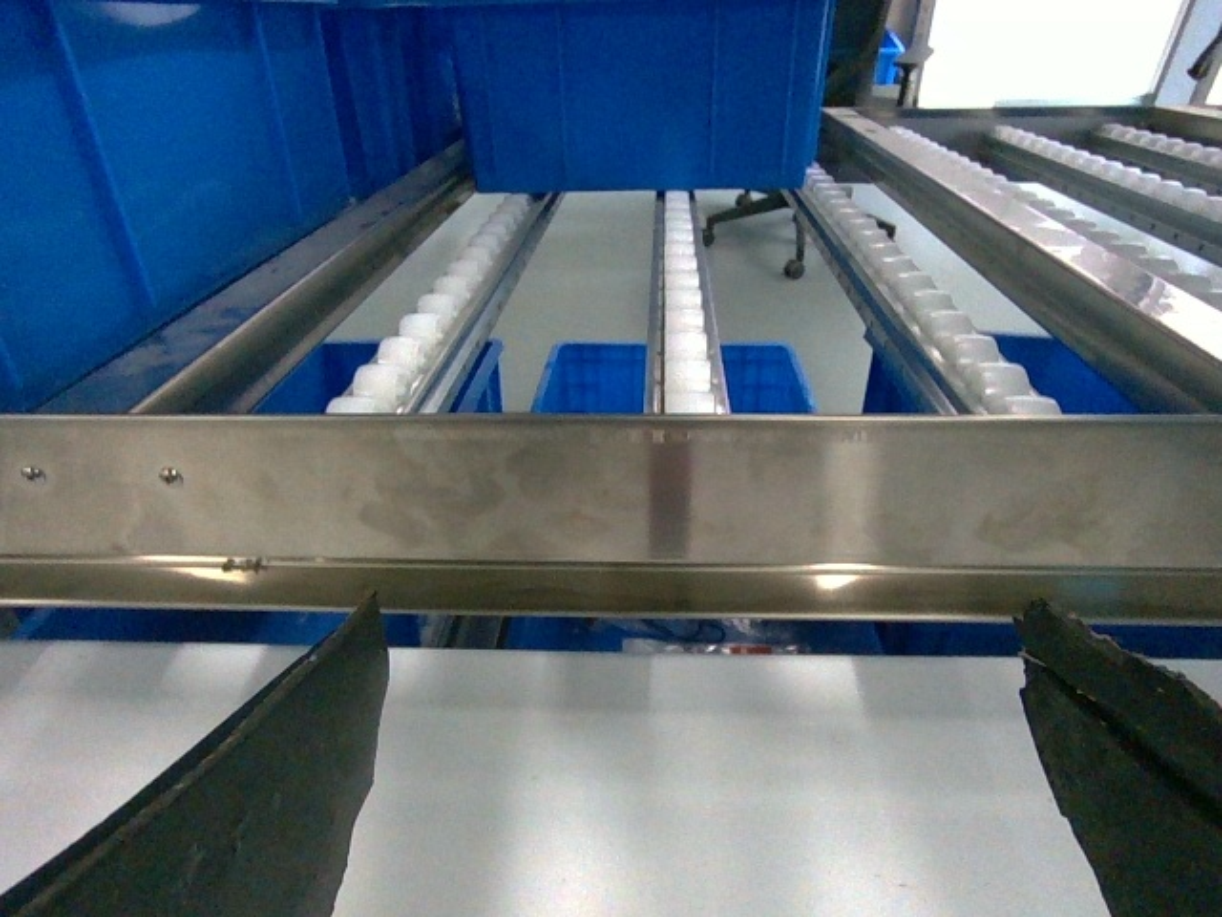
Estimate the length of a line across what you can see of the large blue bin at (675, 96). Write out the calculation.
True size ≈ 32.8 cm
Opposite edges: (461, 96), (821, 96)
Apparent size = 821 − 461 = 360 px
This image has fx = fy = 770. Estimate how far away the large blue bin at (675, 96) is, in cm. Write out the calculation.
Depth = focal length × true size / apparent size = 770 × 32.8 / 360 = 70.2 cm
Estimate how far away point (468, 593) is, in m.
0.32
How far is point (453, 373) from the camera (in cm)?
44.6
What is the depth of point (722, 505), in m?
0.29
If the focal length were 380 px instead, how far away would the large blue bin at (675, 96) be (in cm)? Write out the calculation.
Depth = focal length × true size / apparent size = 380 × 32.8 / 360 = 34.6 cm
